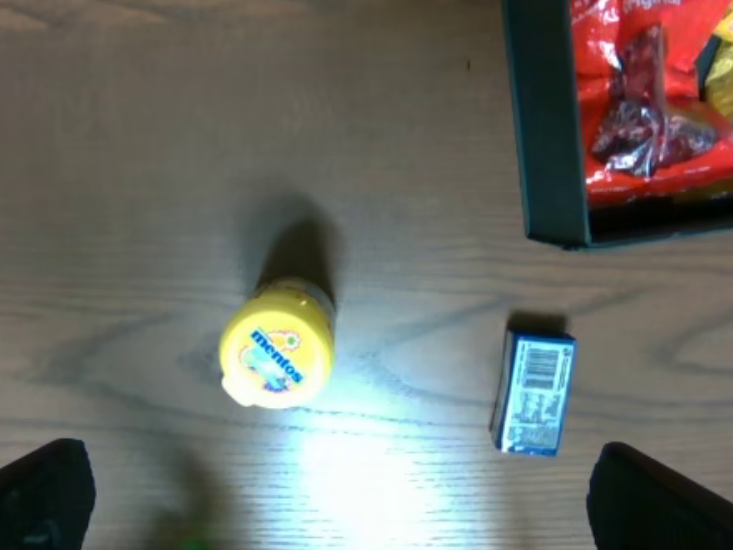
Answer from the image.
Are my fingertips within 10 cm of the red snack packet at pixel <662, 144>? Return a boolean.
false
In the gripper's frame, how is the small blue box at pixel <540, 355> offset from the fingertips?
right 12.5 cm, down 11.5 cm, forward 20.5 cm
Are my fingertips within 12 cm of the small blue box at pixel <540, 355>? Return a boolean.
false
